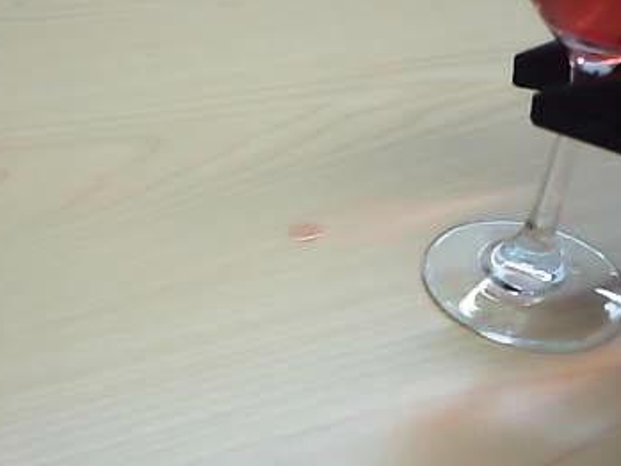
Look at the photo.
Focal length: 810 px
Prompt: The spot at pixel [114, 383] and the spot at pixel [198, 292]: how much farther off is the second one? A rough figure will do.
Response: 0.04 meters

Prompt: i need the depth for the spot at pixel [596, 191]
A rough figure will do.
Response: 0.37 meters

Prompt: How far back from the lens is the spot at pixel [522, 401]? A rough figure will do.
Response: 0.27 meters

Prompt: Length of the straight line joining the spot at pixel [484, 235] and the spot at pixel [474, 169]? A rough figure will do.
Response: 0.05 meters

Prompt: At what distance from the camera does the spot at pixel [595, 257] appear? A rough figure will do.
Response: 0.33 meters

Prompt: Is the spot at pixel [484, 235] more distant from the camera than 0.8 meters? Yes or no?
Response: No

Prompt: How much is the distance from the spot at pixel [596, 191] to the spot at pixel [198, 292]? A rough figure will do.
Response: 0.19 meters

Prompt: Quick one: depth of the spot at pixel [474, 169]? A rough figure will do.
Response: 0.38 meters

